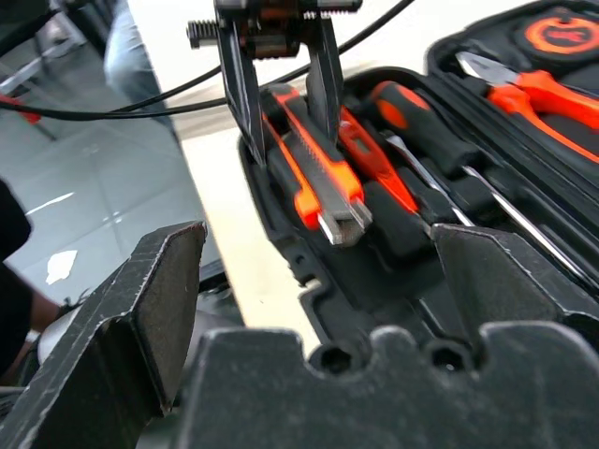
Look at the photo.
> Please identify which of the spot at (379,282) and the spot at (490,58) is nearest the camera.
The spot at (379,282).
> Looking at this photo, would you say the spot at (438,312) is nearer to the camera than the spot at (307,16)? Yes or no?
Yes.
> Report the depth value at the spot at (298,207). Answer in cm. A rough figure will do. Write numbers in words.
Eighteen centimetres.
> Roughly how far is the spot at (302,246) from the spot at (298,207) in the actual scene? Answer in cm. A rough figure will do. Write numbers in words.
Three centimetres.
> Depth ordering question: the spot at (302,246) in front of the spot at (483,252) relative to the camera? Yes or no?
No.
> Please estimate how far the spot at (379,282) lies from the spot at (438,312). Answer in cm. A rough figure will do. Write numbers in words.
Three centimetres.
